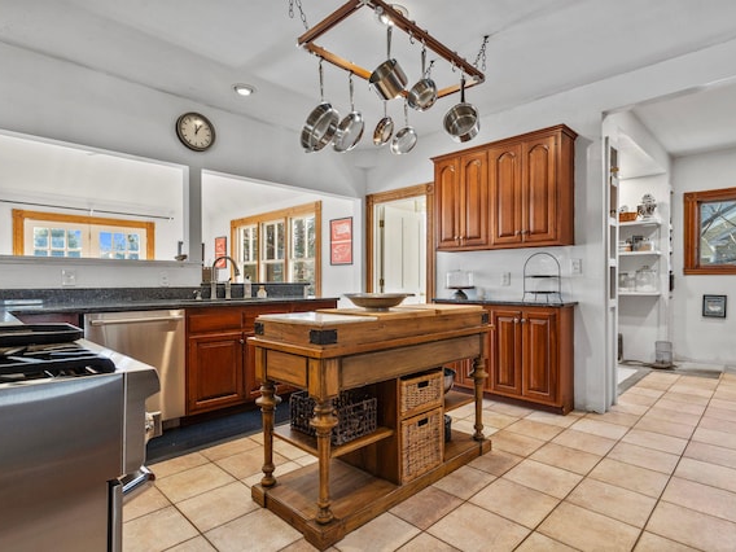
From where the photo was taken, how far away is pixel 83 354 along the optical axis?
87 cm

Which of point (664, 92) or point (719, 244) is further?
point (719, 244)

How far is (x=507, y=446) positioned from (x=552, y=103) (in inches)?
111

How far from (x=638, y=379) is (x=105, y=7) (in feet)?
18.1

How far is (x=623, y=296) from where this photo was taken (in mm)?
5701

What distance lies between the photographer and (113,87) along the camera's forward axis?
3.35m

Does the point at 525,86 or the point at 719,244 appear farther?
the point at 719,244

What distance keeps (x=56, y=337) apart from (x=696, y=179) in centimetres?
672

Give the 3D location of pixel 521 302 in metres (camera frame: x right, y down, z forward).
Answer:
(1.29, 0.22, 3.63)

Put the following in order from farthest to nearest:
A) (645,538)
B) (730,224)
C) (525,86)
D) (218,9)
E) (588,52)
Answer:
(730,224)
(525,86)
(588,52)
(218,9)
(645,538)

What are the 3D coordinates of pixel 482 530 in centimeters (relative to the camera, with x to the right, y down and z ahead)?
(49, 109, 186)

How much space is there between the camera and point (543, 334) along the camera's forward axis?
11.3ft

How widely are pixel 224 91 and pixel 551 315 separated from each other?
3.19 m

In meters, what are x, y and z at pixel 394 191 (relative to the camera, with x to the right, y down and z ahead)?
(0.31, -0.97, 4.98)

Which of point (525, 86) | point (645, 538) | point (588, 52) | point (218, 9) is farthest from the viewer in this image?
point (525, 86)

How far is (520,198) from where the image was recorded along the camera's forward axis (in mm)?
3635

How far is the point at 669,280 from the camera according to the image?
5.39m

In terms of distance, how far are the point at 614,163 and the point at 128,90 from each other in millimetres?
4098

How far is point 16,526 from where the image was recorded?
2.18ft

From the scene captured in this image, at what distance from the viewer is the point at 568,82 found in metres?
3.44

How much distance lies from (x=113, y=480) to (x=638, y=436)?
324 centimetres

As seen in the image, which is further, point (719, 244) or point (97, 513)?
point (719, 244)

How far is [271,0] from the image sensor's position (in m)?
2.41
